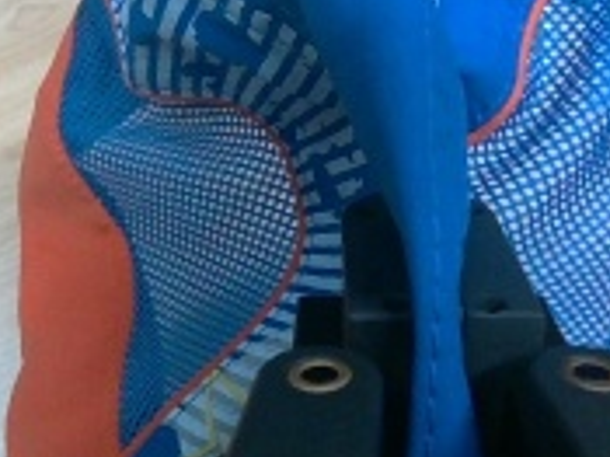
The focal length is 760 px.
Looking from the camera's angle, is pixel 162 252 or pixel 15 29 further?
pixel 15 29

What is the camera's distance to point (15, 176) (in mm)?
280

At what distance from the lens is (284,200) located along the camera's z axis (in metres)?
0.12

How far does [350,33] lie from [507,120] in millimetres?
54

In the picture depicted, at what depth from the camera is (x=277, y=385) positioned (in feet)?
0.24

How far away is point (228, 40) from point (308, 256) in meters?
0.04

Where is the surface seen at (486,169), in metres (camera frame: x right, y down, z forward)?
(0.032, -0.010, 0.132)

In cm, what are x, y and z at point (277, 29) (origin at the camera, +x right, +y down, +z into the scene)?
(-0.4, -3.1, 11.7)

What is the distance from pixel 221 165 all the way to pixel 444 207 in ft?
0.18

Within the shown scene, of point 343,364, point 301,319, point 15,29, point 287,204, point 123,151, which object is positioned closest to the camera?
point 343,364

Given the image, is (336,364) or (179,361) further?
(179,361)

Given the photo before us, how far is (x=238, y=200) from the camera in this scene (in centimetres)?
12.9

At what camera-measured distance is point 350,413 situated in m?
0.07

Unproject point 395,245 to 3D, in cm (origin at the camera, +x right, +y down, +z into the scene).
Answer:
(1.2, 0.2, 9.7)

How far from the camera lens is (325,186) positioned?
119mm

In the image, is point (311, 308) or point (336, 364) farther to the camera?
point (311, 308)

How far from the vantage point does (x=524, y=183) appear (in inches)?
5.20

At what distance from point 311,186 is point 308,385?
0.172 ft

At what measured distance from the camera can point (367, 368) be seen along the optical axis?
0.245ft

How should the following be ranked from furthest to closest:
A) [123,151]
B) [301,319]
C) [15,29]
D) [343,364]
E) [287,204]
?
1. [15,29]
2. [123,151]
3. [287,204]
4. [301,319]
5. [343,364]

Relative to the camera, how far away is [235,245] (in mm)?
128
